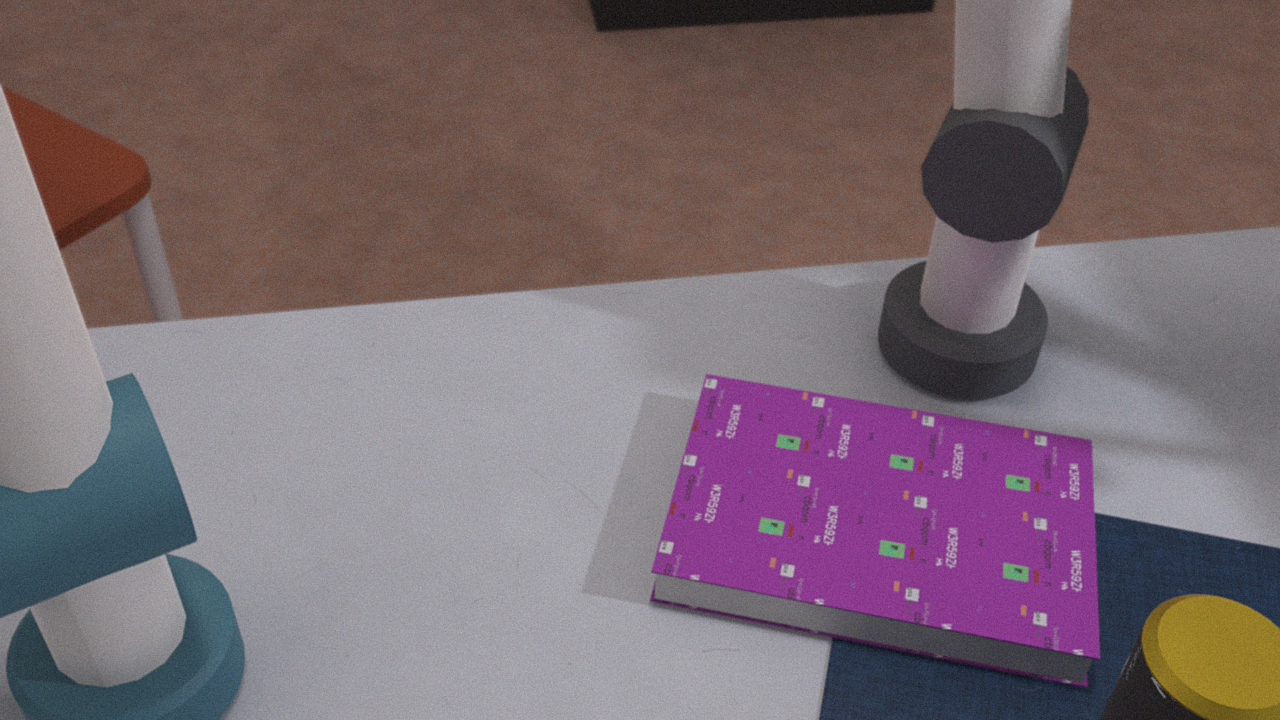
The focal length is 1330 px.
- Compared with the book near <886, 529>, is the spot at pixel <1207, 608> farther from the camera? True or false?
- false
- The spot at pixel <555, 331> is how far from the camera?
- around 75.8 cm
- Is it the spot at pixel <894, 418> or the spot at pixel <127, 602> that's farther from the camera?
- the spot at pixel <894, 418>
